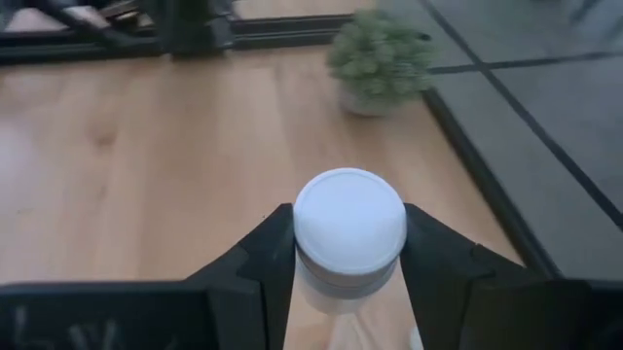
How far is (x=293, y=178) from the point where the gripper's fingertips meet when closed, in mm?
311

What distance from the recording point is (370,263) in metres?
0.09

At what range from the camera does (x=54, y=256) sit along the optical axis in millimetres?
337

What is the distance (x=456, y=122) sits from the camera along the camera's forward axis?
0.48 meters

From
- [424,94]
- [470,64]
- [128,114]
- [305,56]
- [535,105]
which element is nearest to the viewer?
[128,114]

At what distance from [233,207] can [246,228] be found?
3.5cm

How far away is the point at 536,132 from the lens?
1.86 m

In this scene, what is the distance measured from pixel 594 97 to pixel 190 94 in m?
2.61

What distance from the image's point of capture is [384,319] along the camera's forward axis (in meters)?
0.32

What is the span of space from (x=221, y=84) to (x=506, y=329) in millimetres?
538

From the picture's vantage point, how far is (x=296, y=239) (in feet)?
0.31

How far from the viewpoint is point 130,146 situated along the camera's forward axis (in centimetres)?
43.5

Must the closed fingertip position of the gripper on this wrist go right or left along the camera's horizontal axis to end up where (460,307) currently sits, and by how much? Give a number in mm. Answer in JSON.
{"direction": "right", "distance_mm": 20}

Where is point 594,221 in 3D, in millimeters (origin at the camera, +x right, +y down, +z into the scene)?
(1368, 219, 1504)

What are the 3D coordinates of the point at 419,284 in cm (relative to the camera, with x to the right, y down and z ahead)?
(2.9, 2.8, 8.2)

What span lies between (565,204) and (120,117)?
1.91m

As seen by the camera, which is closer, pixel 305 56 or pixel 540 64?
pixel 305 56

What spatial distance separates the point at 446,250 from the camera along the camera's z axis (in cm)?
7.4

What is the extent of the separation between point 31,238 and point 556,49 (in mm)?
3167

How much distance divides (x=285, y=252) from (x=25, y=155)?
0.50 metres

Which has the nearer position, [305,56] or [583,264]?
[305,56]

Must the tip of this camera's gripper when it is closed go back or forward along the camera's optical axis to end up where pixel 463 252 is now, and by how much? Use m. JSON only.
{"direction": "back", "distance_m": 0.036}

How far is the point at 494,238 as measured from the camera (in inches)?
15.01

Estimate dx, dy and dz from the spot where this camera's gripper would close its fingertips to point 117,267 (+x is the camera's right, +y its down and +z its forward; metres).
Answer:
(-0.216, 0.080, 0.225)

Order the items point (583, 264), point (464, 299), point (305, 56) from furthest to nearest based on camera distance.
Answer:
point (583, 264), point (305, 56), point (464, 299)

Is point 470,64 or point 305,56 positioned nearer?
point 305,56

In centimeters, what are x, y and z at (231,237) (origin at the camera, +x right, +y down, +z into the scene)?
(-9.1, 7.1, 36.3)
